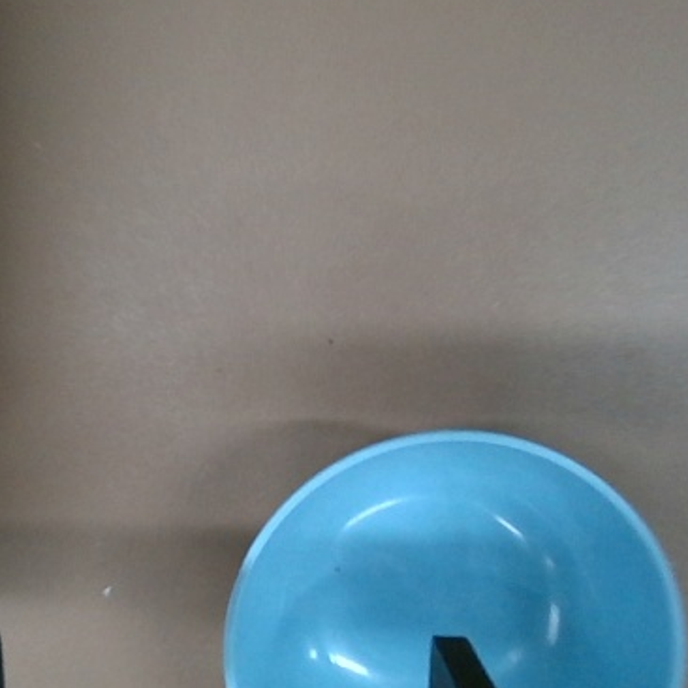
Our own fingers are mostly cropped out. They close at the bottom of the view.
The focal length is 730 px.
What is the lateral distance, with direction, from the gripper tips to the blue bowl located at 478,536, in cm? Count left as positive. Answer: -8.6
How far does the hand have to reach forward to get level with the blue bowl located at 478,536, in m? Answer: 0.093
